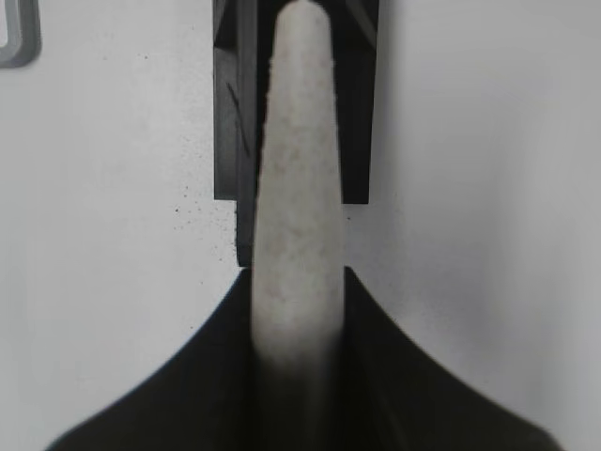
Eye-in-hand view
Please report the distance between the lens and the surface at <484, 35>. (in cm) 22.0 centimetres
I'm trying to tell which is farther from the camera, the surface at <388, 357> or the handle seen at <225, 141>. The handle seen at <225, 141>
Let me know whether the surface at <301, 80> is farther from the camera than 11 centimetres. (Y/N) N
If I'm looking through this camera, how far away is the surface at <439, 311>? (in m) 0.247 metres
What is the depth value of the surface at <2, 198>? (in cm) 24.1 centimetres
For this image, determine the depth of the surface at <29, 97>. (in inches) 9.1 inches
